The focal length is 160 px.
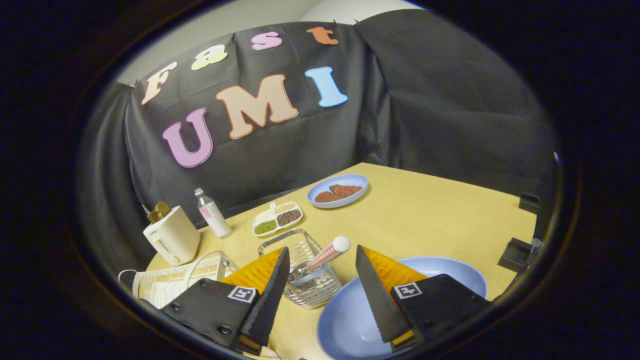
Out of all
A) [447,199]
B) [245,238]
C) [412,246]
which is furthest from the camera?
[245,238]

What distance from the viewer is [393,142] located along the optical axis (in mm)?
919

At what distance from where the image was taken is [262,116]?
71.9cm

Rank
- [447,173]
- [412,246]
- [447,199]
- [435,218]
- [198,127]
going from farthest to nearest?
[447,173], [198,127], [447,199], [435,218], [412,246]

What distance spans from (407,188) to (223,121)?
88.0 centimetres

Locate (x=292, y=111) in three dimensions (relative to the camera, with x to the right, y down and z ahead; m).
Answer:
(-0.160, -0.453, 0.759)

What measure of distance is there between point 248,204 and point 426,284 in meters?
0.901

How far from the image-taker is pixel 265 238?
16.13 inches

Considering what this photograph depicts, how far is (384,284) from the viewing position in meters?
0.080

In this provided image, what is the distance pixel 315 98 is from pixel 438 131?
0.712 meters

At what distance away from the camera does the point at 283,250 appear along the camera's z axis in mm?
137

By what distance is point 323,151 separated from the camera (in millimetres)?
857

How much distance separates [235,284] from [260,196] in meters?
0.820

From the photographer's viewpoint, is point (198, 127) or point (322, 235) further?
point (198, 127)

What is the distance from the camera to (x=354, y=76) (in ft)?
2.450

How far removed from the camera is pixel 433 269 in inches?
6.98

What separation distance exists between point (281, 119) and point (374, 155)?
0.566 meters

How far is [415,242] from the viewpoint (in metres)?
0.262

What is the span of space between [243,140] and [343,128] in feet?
1.743

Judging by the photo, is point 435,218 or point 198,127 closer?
point 435,218

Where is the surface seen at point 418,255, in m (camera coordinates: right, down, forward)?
(0.168, 0.139, 0.228)

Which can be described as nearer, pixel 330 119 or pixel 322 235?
pixel 322 235

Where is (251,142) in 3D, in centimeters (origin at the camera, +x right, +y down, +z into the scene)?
(-36.2, -25.6, 74.3)
